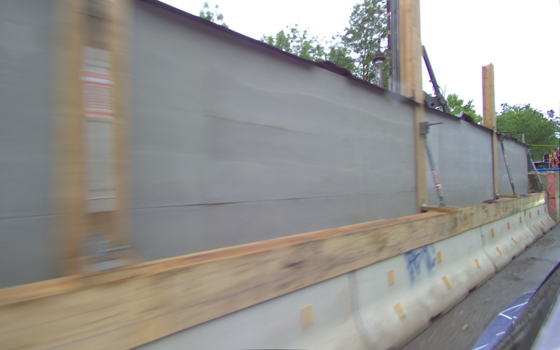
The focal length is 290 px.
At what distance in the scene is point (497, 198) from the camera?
577 centimetres

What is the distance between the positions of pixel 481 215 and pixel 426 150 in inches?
56.6

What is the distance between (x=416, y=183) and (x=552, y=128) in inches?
2585

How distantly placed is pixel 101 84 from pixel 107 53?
0.26 meters

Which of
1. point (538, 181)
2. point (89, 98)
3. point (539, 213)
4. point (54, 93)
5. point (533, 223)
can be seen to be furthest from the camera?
point (538, 181)

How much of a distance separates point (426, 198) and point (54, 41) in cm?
445

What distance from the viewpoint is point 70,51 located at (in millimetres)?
1554

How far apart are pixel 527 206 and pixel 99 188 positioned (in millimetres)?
8492

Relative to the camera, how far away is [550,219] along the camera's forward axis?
8436 millimetres

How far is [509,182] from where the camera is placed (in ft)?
25.0

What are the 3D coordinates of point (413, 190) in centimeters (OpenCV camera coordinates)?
(192, 26, 405)

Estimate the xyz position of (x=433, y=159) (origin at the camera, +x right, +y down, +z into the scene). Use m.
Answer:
(2.47, -0.18, 4.54)

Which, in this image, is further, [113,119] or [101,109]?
[113,119]

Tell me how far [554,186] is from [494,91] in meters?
4.82

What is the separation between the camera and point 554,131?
2021 inches

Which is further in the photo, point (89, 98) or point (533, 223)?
point (533, 223)

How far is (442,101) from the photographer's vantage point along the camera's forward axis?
49.9ft

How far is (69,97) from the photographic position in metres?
1.56

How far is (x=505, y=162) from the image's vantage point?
7.43 m

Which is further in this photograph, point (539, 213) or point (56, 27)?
point (539, 213)

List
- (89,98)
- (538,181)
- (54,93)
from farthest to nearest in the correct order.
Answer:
(538,181)
(89,98)
(54,93)

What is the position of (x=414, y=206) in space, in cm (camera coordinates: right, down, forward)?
(195, 48, 408)

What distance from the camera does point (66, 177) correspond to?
1503 mm
